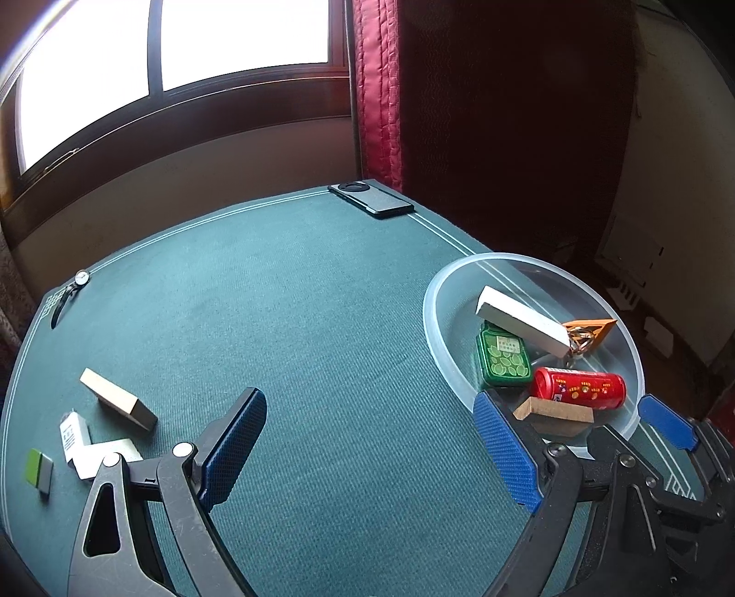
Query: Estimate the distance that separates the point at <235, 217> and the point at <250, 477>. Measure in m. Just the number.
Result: 0.394
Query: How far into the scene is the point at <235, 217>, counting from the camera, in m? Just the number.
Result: 0.407
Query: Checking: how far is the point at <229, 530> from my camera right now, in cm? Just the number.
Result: 11.5
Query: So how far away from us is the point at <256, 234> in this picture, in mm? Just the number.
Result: 357
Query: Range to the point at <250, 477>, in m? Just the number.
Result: 0.144
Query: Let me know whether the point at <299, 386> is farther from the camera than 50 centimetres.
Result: no
